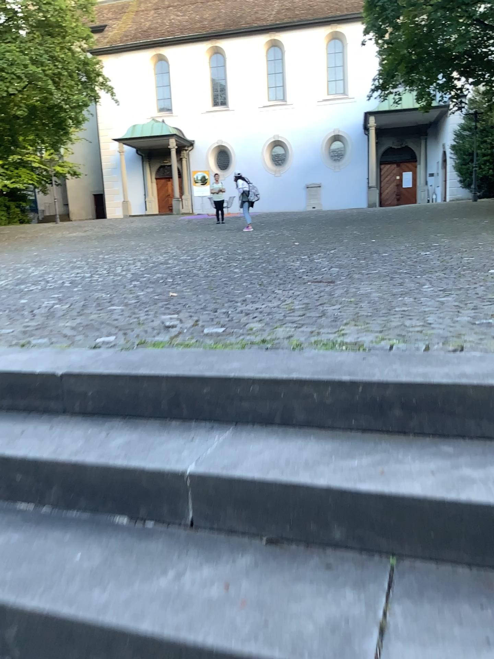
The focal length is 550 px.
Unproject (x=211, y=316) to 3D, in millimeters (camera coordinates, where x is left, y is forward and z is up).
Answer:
(191, 2988, 31)

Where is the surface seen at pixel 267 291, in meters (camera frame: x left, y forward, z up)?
(-0.15, 3.83, 0.22)

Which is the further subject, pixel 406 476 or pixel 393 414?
pixel 393 414

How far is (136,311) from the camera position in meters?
3.34

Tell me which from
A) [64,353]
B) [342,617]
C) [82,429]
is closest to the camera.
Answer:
[342,617]

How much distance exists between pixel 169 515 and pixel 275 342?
96 centimetres

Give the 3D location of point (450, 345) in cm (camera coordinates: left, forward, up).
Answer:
(-68, 181, -8)

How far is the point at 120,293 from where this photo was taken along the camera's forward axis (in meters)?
4.16

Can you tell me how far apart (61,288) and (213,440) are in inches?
140

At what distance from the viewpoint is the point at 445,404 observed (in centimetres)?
137

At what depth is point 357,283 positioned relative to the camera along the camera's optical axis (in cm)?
390

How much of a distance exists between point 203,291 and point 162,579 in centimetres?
297

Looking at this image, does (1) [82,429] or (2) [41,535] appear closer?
(2) [41,535]

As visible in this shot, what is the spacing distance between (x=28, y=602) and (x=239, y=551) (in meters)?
0.45

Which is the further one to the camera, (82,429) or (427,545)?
(82,429)

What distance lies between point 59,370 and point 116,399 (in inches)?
10.1

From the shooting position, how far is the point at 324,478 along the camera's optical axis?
1244 millimetres

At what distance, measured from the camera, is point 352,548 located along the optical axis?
1176 mm

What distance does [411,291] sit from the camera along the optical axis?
3441 mm

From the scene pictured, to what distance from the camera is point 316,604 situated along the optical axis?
103cm

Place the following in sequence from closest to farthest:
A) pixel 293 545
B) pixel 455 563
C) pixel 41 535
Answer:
pixel 455 563 < pixel 293 545 < pixel 41 535

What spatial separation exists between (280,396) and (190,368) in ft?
1.15

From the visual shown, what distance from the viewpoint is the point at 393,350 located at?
70.4 inches
